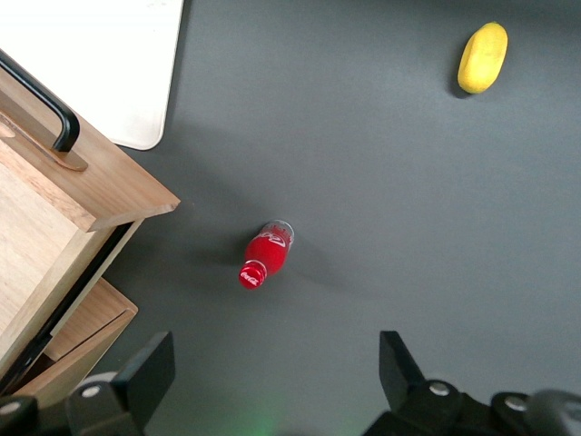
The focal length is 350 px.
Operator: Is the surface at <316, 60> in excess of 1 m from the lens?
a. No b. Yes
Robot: a. No
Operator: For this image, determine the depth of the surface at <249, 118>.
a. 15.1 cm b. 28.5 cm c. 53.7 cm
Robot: c. 53.7 cm
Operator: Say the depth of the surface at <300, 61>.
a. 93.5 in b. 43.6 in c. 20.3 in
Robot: c. 20.3 in
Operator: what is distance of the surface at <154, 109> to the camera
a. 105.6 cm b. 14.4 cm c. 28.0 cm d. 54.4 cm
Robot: d. 54.4 cm
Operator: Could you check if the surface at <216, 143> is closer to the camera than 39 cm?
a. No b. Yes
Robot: a. No
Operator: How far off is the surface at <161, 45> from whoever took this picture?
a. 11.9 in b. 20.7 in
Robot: b. 20.7 in
